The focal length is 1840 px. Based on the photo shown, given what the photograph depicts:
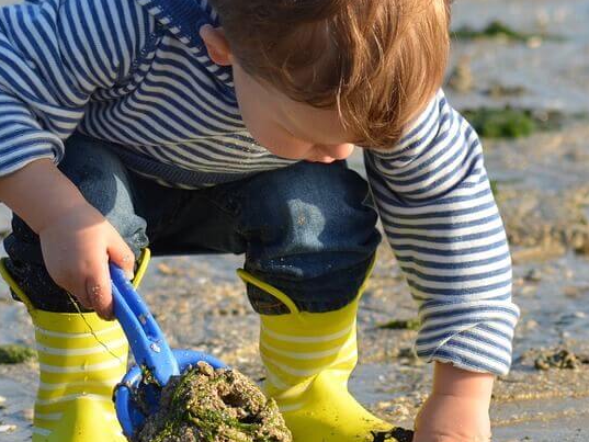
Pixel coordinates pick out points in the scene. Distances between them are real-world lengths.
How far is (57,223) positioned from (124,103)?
35 centimetres

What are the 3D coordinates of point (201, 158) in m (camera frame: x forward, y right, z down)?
(3.61, -0.18, -0.12)

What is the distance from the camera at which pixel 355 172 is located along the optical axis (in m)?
3.74

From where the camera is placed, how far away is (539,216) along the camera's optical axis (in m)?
5.23

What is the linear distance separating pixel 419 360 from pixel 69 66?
1.29 meters

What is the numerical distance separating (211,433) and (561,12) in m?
4.93

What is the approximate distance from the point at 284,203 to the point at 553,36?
3910mm

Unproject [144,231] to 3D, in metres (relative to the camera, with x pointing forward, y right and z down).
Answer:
(3.64, -0.30, 0.02)

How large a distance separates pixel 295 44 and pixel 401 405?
1286 millimetres

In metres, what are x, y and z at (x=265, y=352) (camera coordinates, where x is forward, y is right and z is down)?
(3.81, -0.06, 0.27)

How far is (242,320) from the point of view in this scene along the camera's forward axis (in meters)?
4.52

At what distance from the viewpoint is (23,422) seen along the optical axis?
3918mm

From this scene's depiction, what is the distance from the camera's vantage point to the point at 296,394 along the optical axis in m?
3.70

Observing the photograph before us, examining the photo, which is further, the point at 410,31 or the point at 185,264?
the point at 185,264

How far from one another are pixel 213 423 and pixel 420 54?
28.4 inches

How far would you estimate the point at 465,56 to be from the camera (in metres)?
6.98

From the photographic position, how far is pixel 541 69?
683 centimetres

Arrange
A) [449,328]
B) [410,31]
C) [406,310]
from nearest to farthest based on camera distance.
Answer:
[410,31]
[449,328]
[406,310]

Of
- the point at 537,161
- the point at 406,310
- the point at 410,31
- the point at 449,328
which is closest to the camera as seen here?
the point at 410,31

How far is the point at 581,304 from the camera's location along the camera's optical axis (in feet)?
15.2

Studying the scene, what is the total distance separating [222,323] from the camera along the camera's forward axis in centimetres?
450

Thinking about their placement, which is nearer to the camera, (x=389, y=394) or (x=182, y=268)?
(x=389, y=394)

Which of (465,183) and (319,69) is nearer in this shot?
(319,69)
